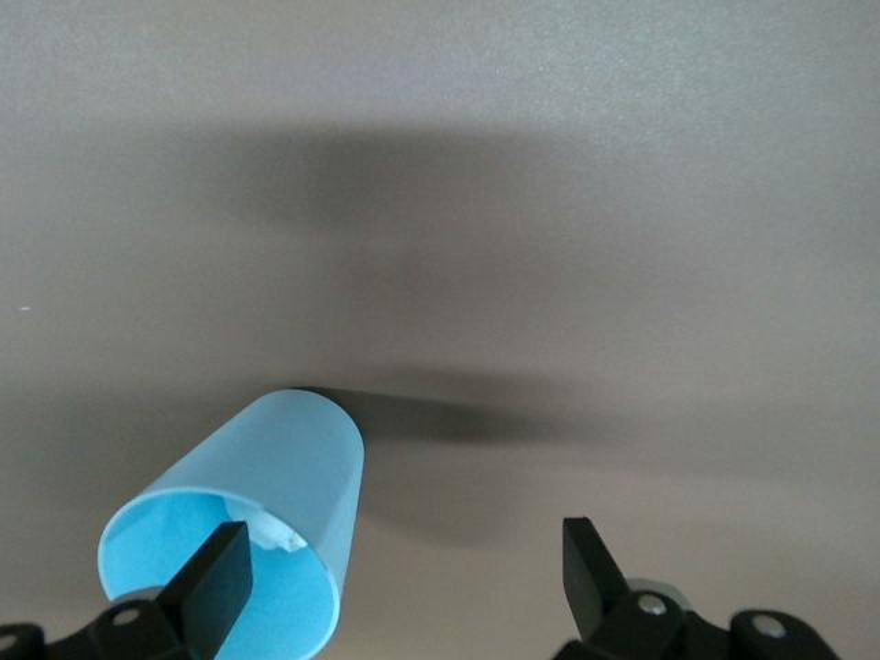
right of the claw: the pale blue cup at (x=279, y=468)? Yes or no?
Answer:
no
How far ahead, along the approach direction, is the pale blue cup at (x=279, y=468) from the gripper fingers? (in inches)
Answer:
The pale blue cup at (x=279, y=468): 0.4 inches.
